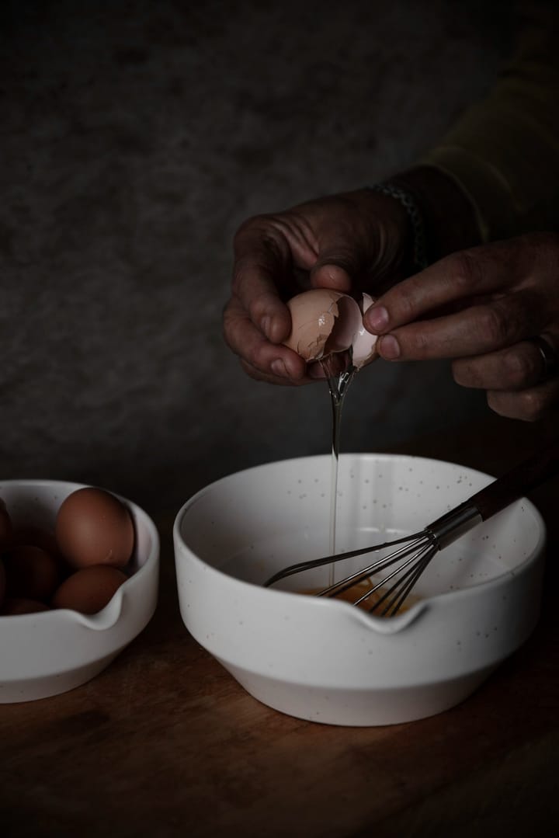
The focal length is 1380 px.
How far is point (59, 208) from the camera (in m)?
1.119
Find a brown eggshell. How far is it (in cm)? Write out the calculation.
Position in the image: (95, 529)
Opposite edges: (66, 498), (126, 563)
Span in the image = sqrt((126 - 66)^2 + (563 - 498)^2) = 88 px
Physical span: about 4.8 cm
Depth = focal length * physical span / span in the image = 1380 * 4.8 / 88 = 75.3 cm
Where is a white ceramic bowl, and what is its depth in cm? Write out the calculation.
Position in the image: (340, 633)
Opposite edges: (177, 570), (539, 605)
Span in the image = sqrt((539 - 177)^2 + (605 - 570)^2) = 364 px
Physical span: about 17.4 cm
Depth = focal length * physical span / span in the image = 1380 * 17.4 / 364 = 66.0 cm
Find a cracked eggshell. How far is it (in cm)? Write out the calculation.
Position in the image: (328, 326)
Opposite edges: (289, 311), (376, 341)
Span in the image = sqrt((376 - 289)^2 + (341 - 311)^2) = 92 px
Physical span: about 5.1 cm
Depth = focal length * physical span / span in the image = 1380 * 5.1 / 92 = 76.5 cm
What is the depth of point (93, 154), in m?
1.130
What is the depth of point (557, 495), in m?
0.902
